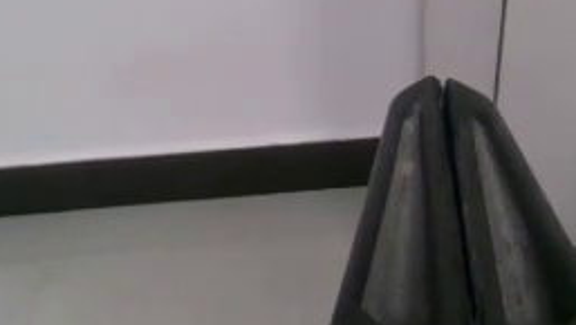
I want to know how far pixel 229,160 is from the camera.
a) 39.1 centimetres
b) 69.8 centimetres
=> b
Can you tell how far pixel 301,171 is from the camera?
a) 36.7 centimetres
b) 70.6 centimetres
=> b
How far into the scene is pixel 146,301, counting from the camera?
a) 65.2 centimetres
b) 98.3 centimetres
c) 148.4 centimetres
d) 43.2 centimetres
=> a
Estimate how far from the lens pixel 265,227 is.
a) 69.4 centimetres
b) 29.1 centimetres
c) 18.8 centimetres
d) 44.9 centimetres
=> a
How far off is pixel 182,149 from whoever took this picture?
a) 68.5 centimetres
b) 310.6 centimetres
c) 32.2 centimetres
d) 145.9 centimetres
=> a
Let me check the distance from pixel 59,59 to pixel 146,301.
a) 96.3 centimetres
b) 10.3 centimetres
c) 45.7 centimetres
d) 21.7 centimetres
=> d
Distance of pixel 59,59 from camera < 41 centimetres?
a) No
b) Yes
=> a
